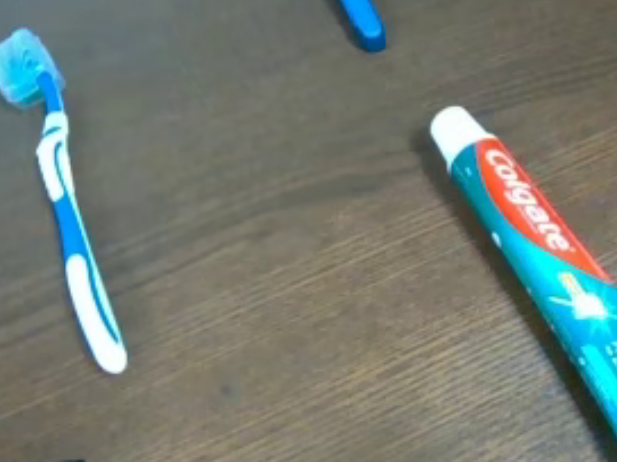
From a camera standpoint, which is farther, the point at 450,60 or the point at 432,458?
the point at 450,60

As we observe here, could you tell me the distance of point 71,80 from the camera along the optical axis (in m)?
0.36

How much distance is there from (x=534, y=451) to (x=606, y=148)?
0.410 feet

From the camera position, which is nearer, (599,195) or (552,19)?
(599,195)

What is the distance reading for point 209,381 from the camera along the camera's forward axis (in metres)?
0.24

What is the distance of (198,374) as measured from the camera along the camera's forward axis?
0.24 metres

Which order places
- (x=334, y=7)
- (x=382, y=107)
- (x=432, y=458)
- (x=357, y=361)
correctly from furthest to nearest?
1. (x=334, y=7)
2. (x=382, y=107)
3. (x=357, y=361)
4. (x=432, y=458)

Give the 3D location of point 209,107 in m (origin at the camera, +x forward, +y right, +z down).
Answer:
(0.326, -0.040, -0.053)

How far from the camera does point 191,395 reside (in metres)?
0.24

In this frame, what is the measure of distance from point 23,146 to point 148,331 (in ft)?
0.39

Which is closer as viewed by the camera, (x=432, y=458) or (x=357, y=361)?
(x=432, y=458)

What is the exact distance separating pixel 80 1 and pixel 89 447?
24.6 centimetres

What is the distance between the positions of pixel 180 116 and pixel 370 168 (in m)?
0.09

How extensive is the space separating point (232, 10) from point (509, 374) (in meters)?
0.23

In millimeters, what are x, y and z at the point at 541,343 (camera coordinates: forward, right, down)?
(224, 73, 36)

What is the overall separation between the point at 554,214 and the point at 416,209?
2.16 inches

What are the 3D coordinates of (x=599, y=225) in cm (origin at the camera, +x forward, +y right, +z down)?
(24.6, 10.3, -0.2)

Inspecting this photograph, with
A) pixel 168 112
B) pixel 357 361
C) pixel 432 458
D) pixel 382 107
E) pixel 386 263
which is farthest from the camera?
pixel 168 112

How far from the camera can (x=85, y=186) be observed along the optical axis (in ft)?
1.02

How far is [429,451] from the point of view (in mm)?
211

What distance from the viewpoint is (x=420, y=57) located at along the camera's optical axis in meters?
0.32

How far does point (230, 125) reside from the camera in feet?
1.04

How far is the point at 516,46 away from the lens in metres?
0.31
